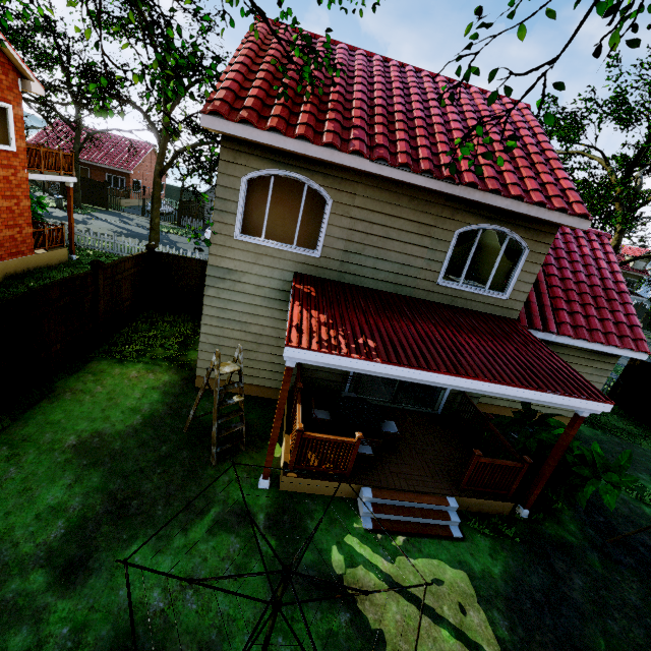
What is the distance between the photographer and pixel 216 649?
13.1ft

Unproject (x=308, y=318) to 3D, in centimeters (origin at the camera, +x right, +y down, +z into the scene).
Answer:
(-30, -12, 587)

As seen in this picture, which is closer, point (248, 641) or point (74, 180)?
point (248, 641)

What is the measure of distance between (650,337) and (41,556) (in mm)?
52203

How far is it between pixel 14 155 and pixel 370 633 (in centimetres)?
1671

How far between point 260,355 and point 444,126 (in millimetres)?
7305

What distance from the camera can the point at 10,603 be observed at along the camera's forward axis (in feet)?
12.9

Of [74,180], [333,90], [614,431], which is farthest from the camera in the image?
[74,180]

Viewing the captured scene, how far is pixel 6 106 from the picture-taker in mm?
10625

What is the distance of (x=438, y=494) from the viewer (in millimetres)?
6695

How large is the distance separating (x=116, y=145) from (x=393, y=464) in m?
45.1

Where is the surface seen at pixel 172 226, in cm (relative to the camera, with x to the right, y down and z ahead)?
(-1480, -959, 3147)

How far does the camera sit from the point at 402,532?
20.0 ft

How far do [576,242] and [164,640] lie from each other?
15.0 m

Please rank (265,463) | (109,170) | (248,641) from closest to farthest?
(248,641), (265,463), (109,170)

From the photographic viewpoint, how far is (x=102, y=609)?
408 cm

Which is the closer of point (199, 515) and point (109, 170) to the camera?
point (199, 515)

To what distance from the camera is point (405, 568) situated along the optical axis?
5469mm

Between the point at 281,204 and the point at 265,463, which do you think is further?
the point at 281,204

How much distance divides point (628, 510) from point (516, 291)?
611 cm

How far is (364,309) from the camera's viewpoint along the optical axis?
684 cm

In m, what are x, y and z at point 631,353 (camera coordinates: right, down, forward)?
(9.49, 0.87, 10.11)

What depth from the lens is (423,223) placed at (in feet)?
24.9
